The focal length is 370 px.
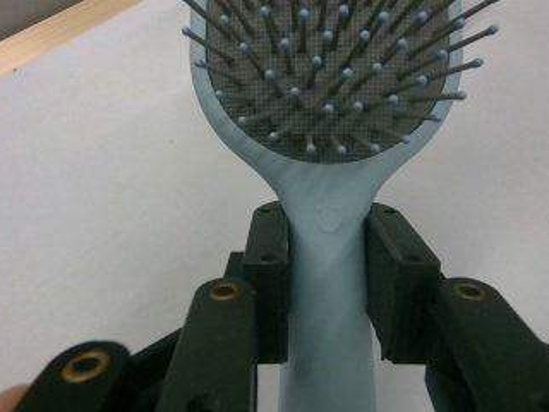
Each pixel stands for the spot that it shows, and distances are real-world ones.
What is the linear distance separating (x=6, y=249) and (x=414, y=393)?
21.9 cm

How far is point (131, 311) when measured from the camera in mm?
182

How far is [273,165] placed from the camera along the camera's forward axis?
0.092 meters

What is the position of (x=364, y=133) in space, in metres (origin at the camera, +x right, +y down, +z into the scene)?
(0.022, -0.017, 0.088)

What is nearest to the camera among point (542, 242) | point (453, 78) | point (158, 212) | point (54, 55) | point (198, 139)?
point (453, 78)

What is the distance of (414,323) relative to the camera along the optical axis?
0.075 m

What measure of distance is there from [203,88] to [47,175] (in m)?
0.191

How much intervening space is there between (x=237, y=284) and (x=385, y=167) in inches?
1.79

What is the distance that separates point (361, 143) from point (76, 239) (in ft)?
0.589

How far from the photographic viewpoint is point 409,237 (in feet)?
0.273

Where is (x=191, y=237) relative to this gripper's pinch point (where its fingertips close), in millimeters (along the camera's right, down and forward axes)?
(-59, 9, 87)

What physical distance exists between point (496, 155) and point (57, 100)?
11.66 inches

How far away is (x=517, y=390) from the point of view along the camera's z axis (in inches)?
1.81

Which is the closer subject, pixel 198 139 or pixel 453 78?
pixel 453 78

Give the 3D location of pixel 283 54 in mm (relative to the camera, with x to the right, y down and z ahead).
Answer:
(2, -34, 82)

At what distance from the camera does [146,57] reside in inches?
11.49

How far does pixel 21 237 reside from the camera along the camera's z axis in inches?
8.39

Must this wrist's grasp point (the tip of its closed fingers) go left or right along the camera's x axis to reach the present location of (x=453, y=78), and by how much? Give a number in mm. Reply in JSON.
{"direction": "right", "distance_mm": 27}

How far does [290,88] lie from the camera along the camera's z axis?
8.8 centimetres

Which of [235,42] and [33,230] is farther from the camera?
[33,230]

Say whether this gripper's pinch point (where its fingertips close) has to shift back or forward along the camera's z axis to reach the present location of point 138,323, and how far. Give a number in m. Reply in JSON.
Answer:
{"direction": "forward", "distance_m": 0.065}

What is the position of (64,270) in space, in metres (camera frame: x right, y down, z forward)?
(-0.109, 0.033, 0.198)

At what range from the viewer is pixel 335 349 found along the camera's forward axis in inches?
3.51

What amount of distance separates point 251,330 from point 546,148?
0.724 ft

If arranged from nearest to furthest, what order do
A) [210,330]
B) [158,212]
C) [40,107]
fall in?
[210,330] → [158,212] → [40,107]

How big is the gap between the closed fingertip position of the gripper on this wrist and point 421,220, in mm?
98
